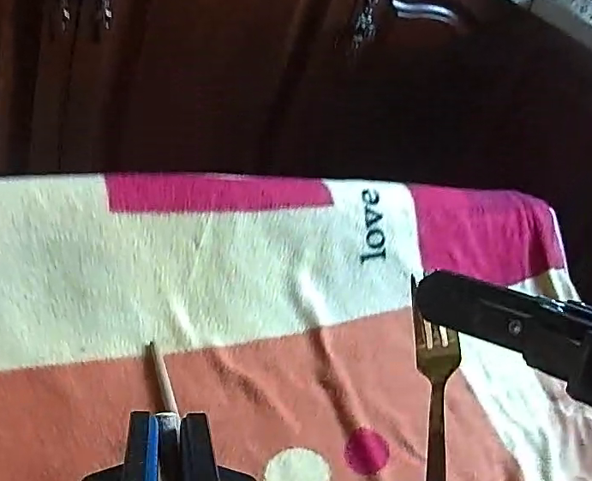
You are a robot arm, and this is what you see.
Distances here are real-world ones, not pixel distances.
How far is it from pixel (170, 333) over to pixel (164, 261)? approx. 4.3 centimetres
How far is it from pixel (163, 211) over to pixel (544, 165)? approx. 82.9 centimetres
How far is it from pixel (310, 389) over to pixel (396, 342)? approx. 9.0 centimetres
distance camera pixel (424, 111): approx. 99.2 centimetres
